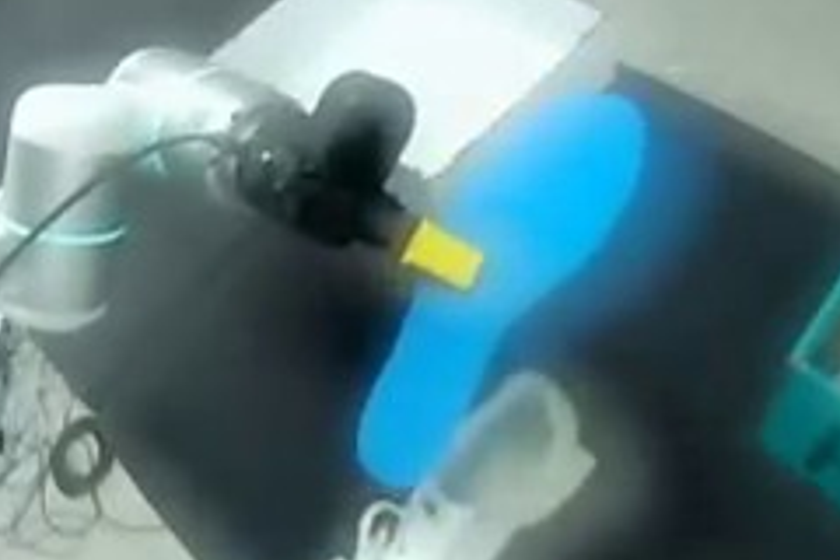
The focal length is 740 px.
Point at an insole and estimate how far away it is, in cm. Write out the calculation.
Location: (547, 183)
Endpoints: (357, 439), (617, 96)
Span in the image = sqrt((617 - 357)^2 + (439 - 96)^2) = 430 px
True span: about 25.0 cm
Distance from the camera = focal length * true span / span in the image = 740 * 25.0 / 430 = 43.0 cm
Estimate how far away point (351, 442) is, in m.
0.664
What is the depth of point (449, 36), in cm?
83.3
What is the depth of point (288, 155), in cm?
44.4
